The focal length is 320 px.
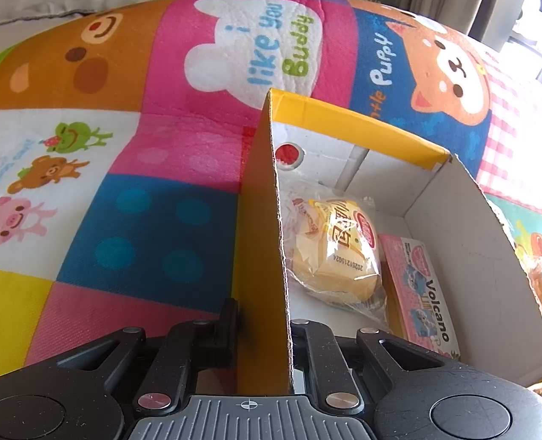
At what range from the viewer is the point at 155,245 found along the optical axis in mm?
179

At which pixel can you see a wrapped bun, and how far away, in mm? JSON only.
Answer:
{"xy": [336, 257], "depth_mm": 173}

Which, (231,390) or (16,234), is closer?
(231,390)

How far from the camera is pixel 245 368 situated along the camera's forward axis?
118 mm

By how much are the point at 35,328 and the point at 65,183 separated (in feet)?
0.396

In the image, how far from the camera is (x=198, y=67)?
273 millimetres

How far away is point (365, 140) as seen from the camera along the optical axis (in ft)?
0.717

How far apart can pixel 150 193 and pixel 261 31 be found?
0.641 feet

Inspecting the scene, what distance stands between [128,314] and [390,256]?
0.163m

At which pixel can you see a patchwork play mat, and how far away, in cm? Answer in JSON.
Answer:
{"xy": [145, 223], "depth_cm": 18.9}

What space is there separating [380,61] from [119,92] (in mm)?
267

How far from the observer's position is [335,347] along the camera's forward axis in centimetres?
8.2

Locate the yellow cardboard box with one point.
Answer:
(260, 223)

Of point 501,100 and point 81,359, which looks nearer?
point 81,359

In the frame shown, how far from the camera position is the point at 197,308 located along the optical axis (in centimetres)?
15.8

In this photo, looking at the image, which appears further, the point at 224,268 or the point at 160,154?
the point at 160,154

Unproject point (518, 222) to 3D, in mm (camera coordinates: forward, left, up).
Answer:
(352, -351, 1)

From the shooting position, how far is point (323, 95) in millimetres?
298

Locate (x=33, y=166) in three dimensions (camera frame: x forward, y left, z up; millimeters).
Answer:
(218, 205, 50)

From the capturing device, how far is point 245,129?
0.296m
